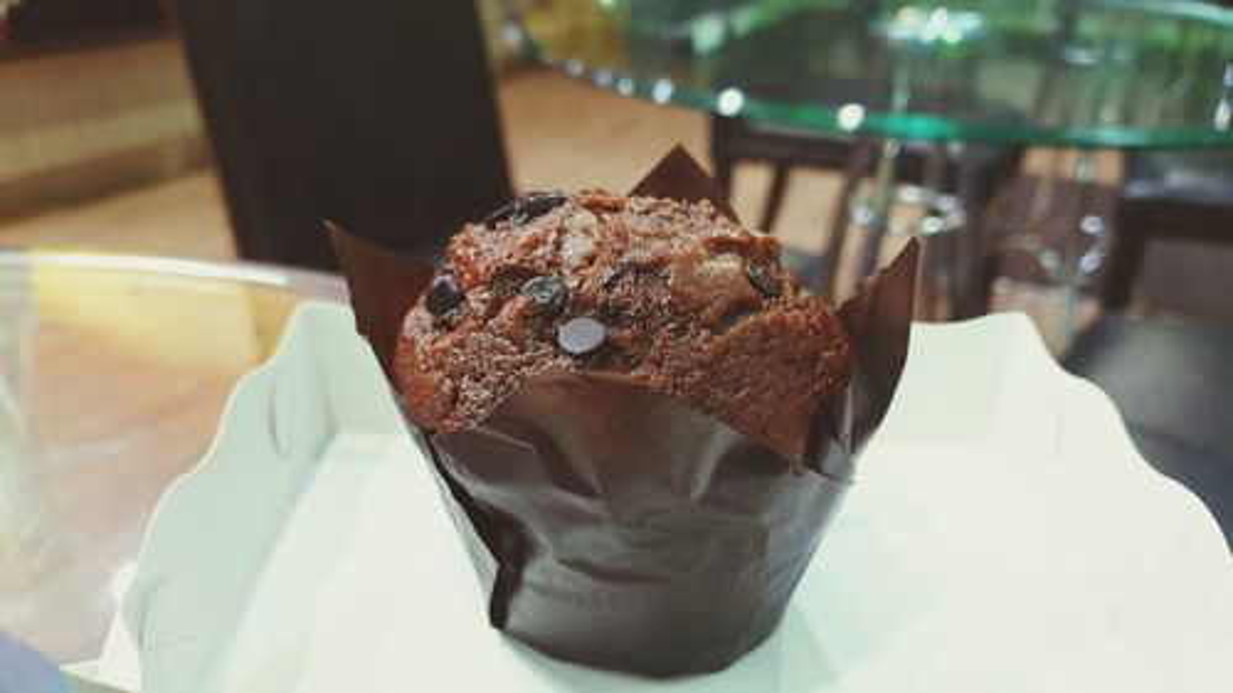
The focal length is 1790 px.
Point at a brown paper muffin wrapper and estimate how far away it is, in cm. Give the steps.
Position in the image: (642, 484)
Edges: (435, 464), (839, 499)
Span in pixels = √((839 - 435)² + (499 - 464)²) = 406 px
Physical span ≈ 6.9 cm
Depth = focal length × physical span / span in pixels = 1790 × 6.9 / 406 = 30.4 cm
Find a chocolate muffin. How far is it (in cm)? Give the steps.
Position in the image: (622, 314)
Edges: (420, 304), (844, 334)
Span in pixels = √((844 - 420)² + (334 - 304)²) = 425 px
Physical span ≈ 7.3 cm
Depth = focal length × physical span / span in pixels = 1790 × 7.3 / 425 = 30.7 cm
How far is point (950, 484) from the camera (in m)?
0.35
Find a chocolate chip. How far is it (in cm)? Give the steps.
Position in the image: (526, 208)
Edges: (484, 223), (568, 198)
Span in pixels = √((568 - 484)² + (223 - 198)²) = 88 px
Physical span ≈ 1.6 cm
Depth = focal length × physical span / span in pixels = 1790 × 1.6 / 88 = 32.5 cm
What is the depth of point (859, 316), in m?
0.32
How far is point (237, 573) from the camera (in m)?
0.33
